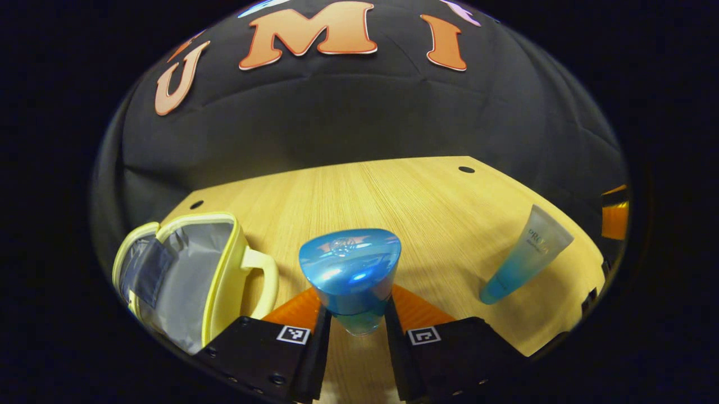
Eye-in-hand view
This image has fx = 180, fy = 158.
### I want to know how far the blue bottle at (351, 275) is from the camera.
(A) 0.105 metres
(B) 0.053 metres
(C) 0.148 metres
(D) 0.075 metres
(D) 0.075 metres

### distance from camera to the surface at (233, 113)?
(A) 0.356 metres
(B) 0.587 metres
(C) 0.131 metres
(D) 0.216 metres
(A) 0.356 metres

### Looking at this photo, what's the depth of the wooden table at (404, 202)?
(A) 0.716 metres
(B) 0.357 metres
(B) 0.357 metres

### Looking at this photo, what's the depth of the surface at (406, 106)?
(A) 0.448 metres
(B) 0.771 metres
(A) 0.448 metres

